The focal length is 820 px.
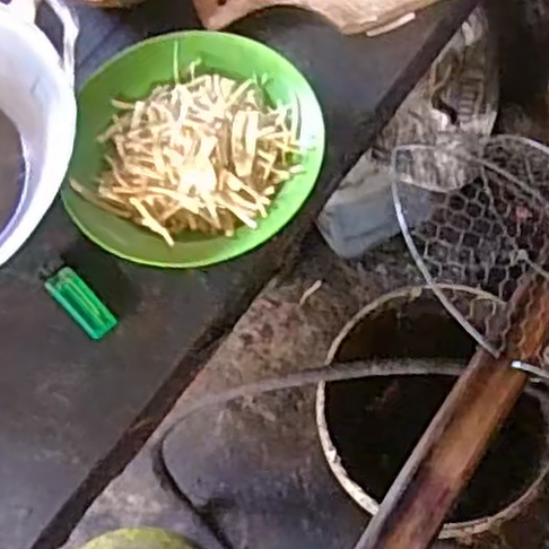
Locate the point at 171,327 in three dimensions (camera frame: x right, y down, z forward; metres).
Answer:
(-0.081, 0.043, 0.679)

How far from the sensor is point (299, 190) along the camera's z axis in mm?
679

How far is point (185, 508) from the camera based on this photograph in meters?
1.449

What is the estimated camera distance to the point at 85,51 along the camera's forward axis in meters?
0.805

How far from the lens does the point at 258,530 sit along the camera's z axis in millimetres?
1439

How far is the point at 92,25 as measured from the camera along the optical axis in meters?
0.800

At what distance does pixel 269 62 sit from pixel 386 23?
0.395 ft

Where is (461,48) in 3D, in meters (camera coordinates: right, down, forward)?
(0.252, -0.304, 1.086)

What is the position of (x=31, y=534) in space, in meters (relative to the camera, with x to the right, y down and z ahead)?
(-0.178, 0.194, 0.633)

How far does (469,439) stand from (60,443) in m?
0.316

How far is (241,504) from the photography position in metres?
1.457

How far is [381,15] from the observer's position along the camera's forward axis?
761 mm

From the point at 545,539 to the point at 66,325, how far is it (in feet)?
3.177

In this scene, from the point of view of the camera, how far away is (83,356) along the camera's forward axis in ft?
2.220

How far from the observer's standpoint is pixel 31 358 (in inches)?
26.87
